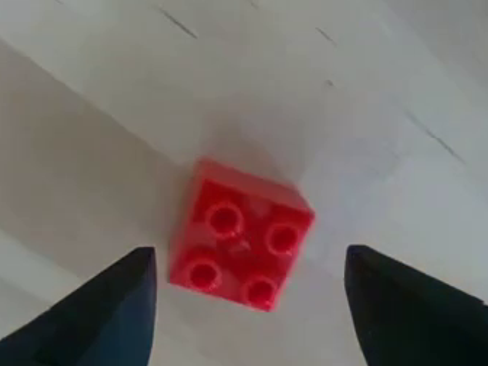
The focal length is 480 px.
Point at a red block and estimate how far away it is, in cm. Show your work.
Pixel: (240, 251)
Opposite edges: (181, 218), (296, 256)
Span in the image = sqrt((296 - 181)^2 + (256 - 218)^2) = 121 px
Actual span: about 3.2 cm
Distance = focal length * actual span / span in the image = 480 * 3.2 / 121 = 12.7 cm
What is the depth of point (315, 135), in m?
0.139
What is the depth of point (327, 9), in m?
0.128
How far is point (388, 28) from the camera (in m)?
0.130
